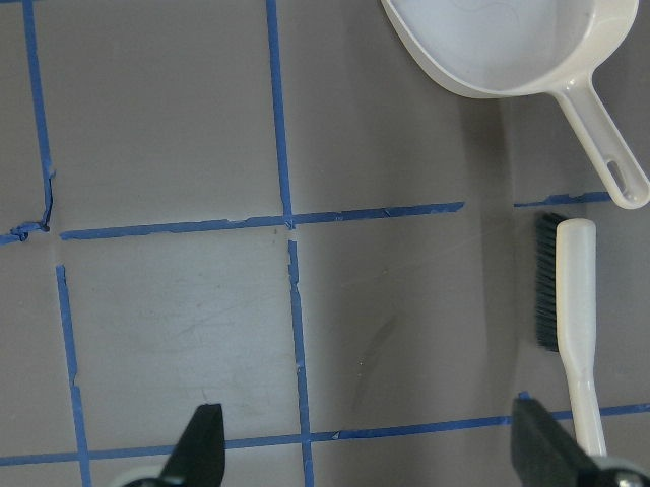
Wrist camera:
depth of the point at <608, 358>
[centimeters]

52 centimeters

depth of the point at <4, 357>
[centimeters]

50 centimeters

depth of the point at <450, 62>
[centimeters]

48 centimeters

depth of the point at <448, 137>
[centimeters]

49 centimeters

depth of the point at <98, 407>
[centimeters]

50 centimeters

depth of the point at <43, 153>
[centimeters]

48 centimeters

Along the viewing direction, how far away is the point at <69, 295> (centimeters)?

49 centimeters

